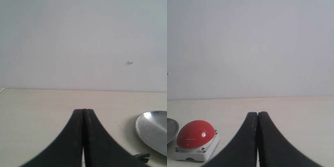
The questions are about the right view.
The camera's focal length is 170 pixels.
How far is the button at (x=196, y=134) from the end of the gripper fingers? 33.0 cm
